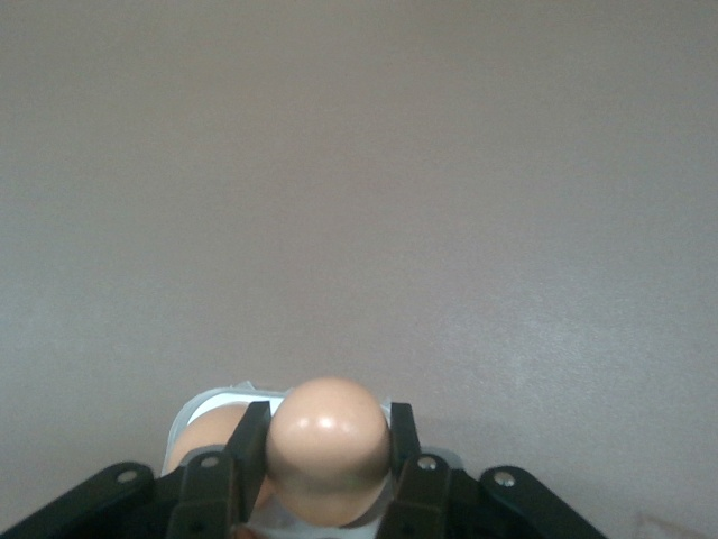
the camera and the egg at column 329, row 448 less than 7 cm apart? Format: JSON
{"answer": false}

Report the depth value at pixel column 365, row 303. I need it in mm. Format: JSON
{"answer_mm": 223}

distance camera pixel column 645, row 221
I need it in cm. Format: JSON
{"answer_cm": 20.6}

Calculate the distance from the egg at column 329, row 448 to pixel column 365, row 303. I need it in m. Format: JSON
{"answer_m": 0.095}

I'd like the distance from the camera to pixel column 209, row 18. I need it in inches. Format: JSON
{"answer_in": 12.7}

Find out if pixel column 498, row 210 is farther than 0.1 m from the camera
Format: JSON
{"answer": true}

